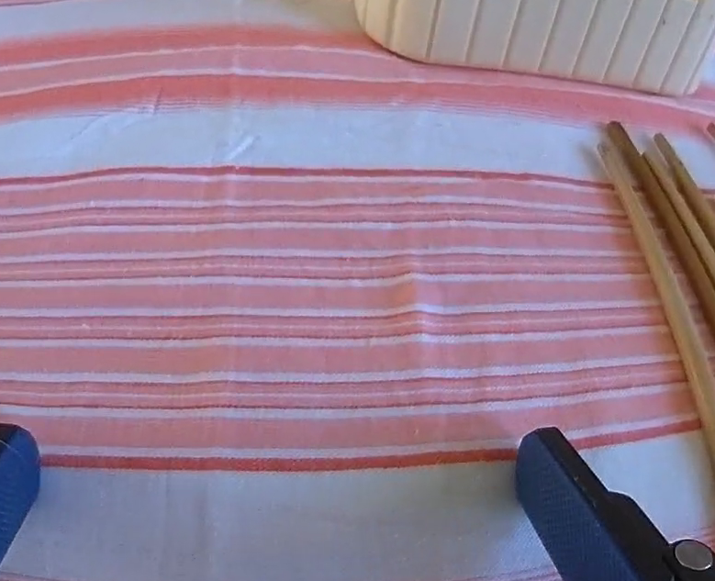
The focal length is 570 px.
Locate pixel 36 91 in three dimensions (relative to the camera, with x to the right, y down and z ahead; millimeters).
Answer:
(-107, -68, 161)

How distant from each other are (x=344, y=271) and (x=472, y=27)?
10.6 cm

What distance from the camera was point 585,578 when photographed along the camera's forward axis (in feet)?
0.258

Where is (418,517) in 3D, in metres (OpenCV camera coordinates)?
(0.013, 0.045, 0.106)

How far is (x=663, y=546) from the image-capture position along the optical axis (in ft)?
0.230

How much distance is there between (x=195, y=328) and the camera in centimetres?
12.3

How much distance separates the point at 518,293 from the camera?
139mm

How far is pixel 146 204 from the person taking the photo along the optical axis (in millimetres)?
140

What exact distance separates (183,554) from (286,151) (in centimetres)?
10.9

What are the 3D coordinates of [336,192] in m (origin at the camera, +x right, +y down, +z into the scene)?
(-0.005, -0.026, 0.150)

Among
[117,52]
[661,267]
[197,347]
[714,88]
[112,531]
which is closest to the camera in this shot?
[112,531]

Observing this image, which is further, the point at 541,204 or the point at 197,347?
the point at 541,204

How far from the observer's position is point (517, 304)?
0.137 m

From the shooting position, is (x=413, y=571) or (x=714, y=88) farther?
(x=714, y=88)

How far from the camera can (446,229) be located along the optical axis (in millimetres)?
148

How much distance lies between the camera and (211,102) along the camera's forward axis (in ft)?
0.541

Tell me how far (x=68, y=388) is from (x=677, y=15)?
234 millimetres

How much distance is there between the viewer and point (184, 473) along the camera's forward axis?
4.11 inches

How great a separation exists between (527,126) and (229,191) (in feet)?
0.329

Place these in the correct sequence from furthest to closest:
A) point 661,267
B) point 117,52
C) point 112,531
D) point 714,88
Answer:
point 714,88, point 117,52, point 661,267, point 112,531

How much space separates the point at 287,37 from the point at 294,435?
0.145 metres

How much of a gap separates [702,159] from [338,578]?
0.191m

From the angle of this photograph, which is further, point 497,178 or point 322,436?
point 497,178
